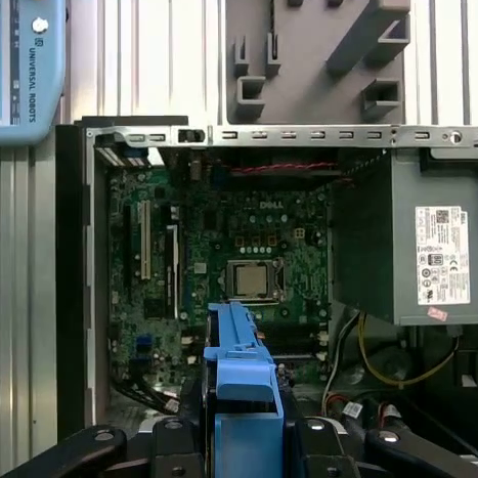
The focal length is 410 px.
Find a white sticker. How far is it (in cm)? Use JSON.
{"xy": [441, 226], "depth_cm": 31.9}
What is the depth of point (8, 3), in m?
0.433
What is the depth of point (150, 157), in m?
0.411
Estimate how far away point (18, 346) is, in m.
0.466
